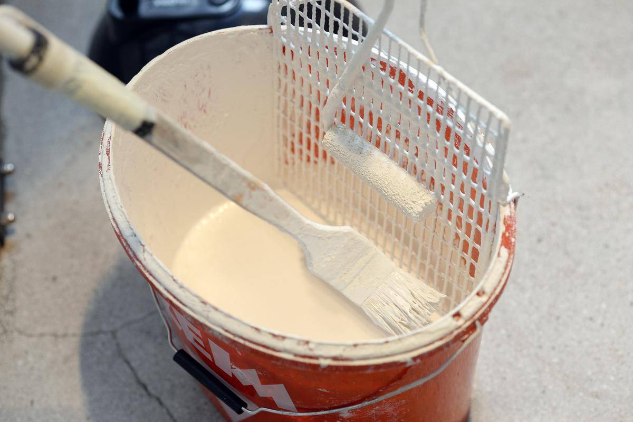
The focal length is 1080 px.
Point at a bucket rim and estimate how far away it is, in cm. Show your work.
Pixel: (291, 342)
Opposite edges: (104, 203), (468, 333)
Span in pixels = sqrt((468 - 104)^2 + (333 - 203)^2) = 387 px
True span: about 25.9 cm
Distance from the camera = focal length * true span / span in pixels = 1080 * 25.9 / 387 = 72.3 cm
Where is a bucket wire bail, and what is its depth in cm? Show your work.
Pixel: (240, 403)
Opposite edges: (174, 360), (476, 338)
Span in pixels = sqrt((476 - 174)^2 + (360 - 338)^2) = 303 px
True span: about 23.3 cm
Distance from the camera = focal length * true span / span in pixels = 1080 * 23.3 / 303 = 83.0 cm
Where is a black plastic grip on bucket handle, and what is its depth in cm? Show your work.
Pixel: (209, 381)
Opposite edges: (176, 353), (243, 410)
Span in pixels = sqrt((243 - 176)^2 + (410 - 353)^2) = 88 px
True span: about 6.8 cm
Distance from the camera = focal length * true span / span in pixels = 1080 * 6.8 / 88 = 83.5 cm
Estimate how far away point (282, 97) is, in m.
0.977
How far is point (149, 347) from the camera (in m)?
1.015
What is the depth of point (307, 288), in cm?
95.6
